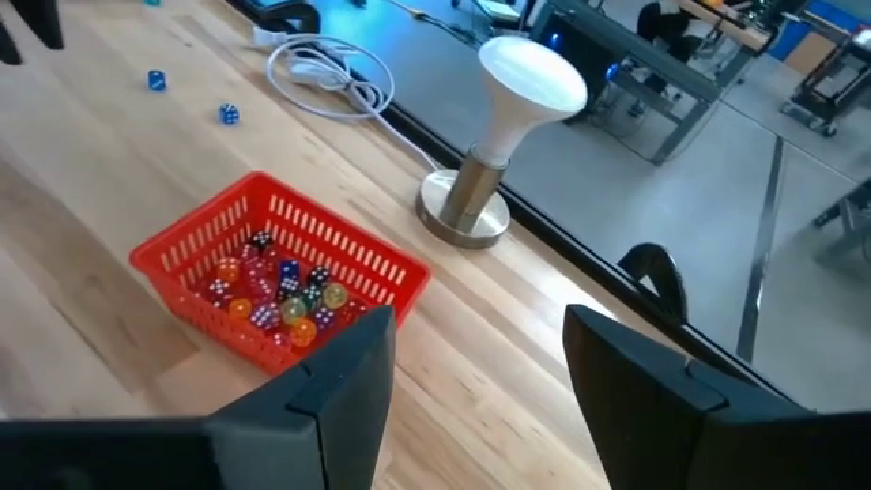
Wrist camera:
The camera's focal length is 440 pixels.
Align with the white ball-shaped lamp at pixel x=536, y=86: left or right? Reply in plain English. Relative to the end effector, the white ball-shaped lamp at pixel x=536, y=86 falls on the right.
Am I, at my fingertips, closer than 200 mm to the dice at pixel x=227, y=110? No.
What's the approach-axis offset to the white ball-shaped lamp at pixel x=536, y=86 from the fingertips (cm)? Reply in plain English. Projected onto the approach axis, the distance from the fingertips to the white ball-shaped lamp at pixel x=536, y=86 comes to 26.6 cm.
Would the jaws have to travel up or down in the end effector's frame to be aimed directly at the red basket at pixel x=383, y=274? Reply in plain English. In the tool frame, the vertical direction toward the red basket at pixel x=383, y=274 is down.
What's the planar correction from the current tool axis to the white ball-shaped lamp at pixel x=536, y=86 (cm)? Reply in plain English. Aligning the claw with the white ball-shaped lamp at pixel x=536, y=86 in the gripper's frame takes 6.0 cm to the right and 5.0 cm up.
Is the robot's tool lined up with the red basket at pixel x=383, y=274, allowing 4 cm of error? No.
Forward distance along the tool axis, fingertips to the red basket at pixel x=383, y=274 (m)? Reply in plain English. Depth-wise, along the approach, the red basket at pixel x=383, y=274 lies in front of the fingers by 0.206 m.
